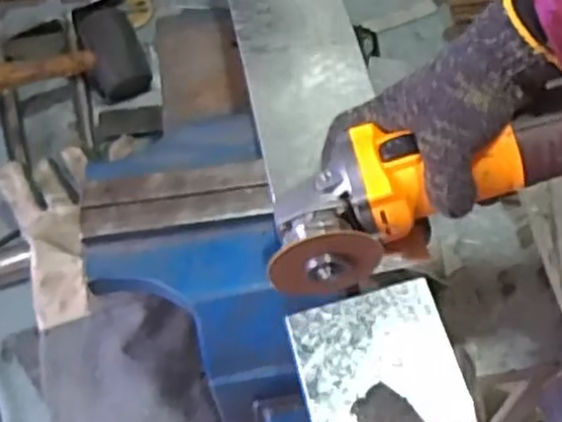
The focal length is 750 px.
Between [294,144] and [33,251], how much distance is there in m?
0.324

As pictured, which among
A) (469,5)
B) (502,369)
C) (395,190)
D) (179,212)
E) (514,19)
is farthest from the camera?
(469,5)

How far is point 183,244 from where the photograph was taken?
55.9cm

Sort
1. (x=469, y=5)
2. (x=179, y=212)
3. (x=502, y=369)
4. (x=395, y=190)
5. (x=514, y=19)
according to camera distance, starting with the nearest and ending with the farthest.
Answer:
1. (x=514, y=19)
2. (x=395, y=190)
3. (x=179, y=212)
4. (x=502, y=369)
5. (x=469, y=5)

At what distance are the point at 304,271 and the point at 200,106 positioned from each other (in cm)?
26.5

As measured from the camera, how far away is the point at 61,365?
760mm

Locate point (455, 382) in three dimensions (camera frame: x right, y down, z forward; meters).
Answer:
(0.115, 0.112, 0.489)

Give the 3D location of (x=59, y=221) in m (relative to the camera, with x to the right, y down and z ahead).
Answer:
(-0.223, 0.010, 0.778)

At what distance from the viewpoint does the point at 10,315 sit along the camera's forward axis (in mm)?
803

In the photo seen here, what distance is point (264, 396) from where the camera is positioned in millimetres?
619

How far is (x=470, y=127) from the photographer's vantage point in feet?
1.471

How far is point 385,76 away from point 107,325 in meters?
0.459

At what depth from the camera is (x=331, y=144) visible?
0.519 metres

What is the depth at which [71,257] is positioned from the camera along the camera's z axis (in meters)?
0.768

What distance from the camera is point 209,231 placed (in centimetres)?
56.2

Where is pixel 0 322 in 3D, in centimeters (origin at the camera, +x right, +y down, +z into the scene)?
(-28.7, 11.4, 80.0)

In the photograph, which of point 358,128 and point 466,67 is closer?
point 466,67

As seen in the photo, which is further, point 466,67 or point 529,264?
point 529,264

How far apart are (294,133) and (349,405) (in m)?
0.217

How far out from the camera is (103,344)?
0.745m

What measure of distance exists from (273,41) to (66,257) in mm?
307

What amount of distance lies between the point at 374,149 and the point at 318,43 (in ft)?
0.611

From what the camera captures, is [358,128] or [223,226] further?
[223,226]
